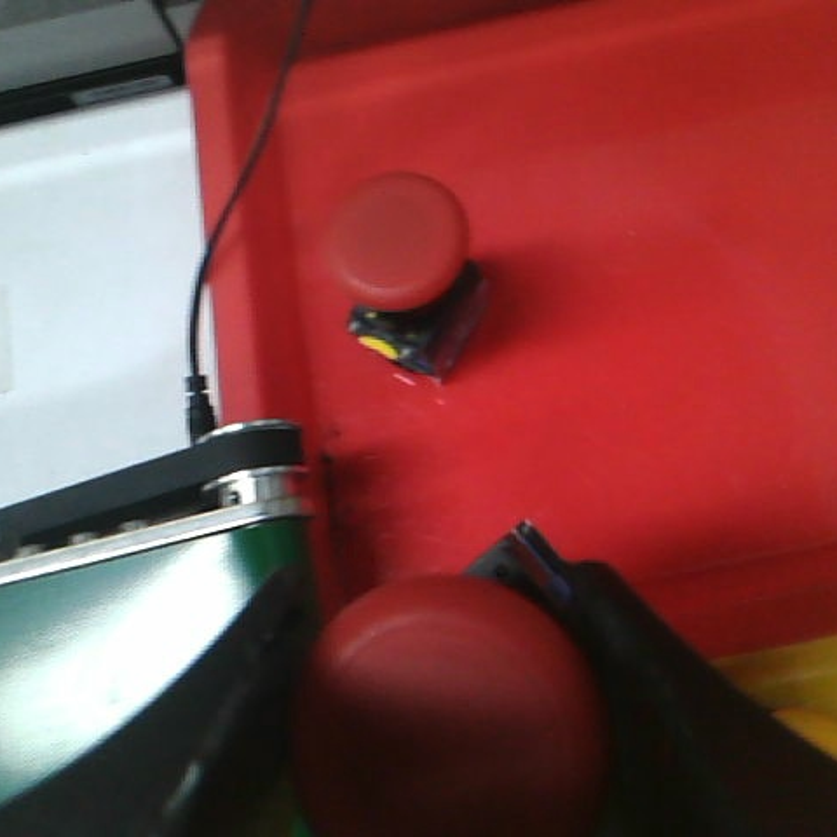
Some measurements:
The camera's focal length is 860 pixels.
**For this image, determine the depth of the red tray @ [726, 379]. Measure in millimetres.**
280 mm

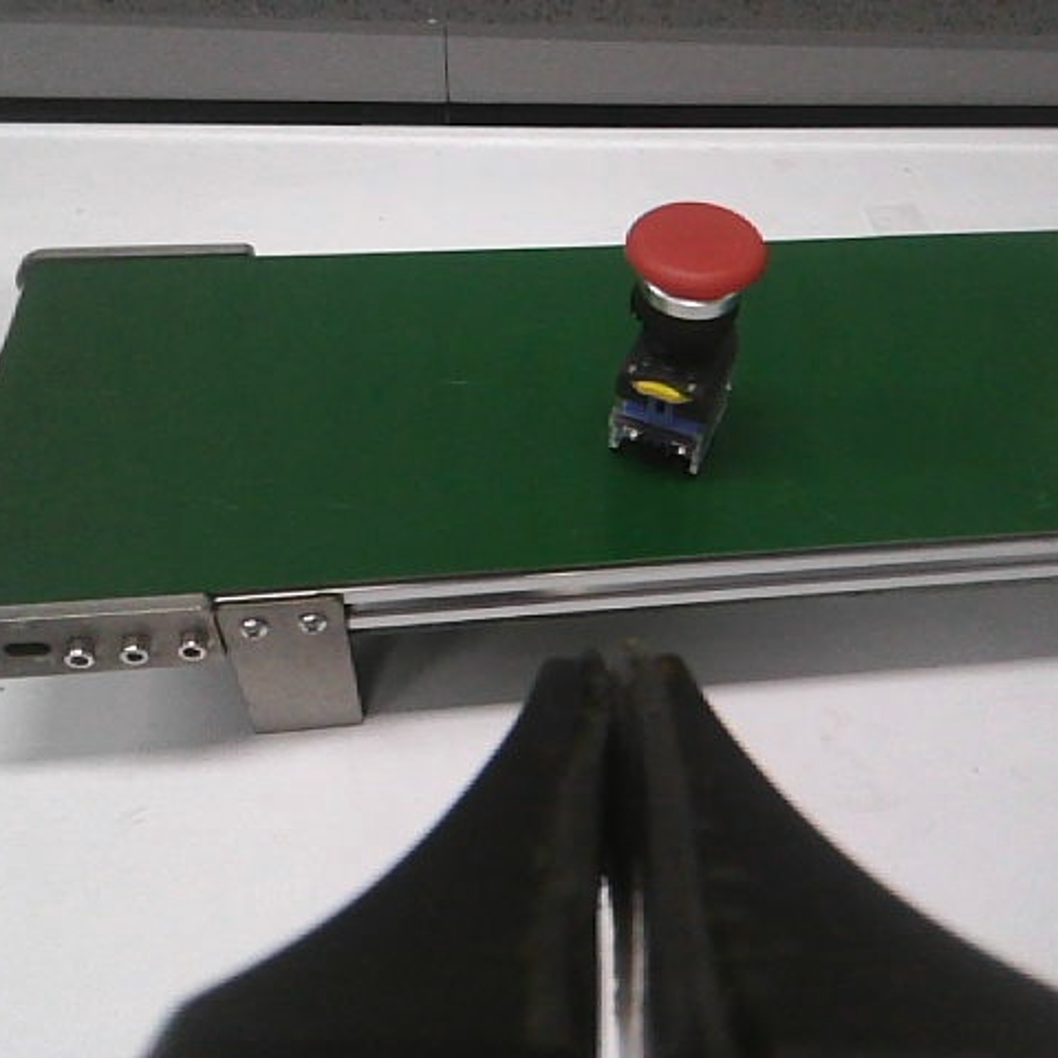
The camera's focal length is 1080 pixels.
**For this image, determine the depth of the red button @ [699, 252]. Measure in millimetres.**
285 mm

